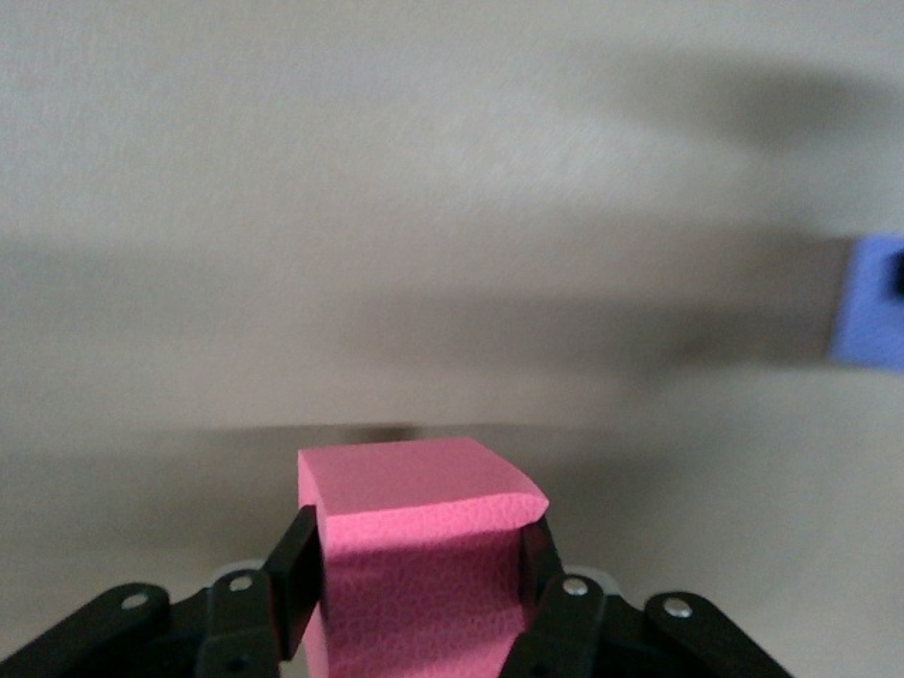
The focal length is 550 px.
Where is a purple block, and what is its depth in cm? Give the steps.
Position in the image: (867, 332)
Opposite edges: (866, 238), (866, 365)
Apparent size = 365 − 238 = 127 px
True size ≈ 6.3 cm
Depth = focal length × true size ÷ apparent size = 550 × 6.3 ÷ 127 = 27.3 cm
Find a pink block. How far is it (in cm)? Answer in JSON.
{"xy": [421, 519], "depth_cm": 13.0}
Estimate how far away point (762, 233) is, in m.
0.24
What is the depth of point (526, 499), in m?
0.14
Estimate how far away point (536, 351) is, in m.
0.23
